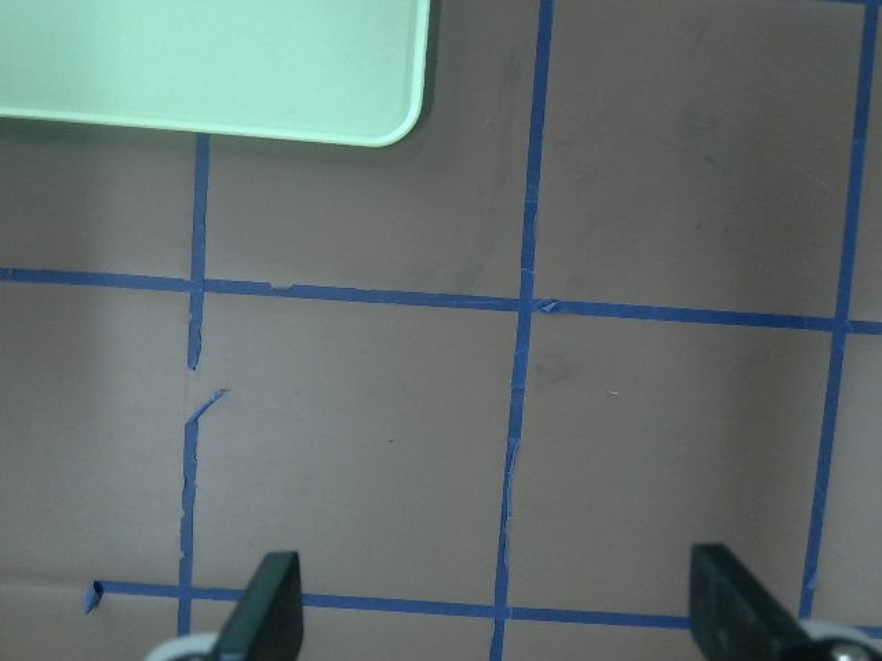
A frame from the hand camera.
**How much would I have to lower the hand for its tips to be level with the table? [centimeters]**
32.2 centimeters.

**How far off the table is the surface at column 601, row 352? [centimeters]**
0.0 centimeters.

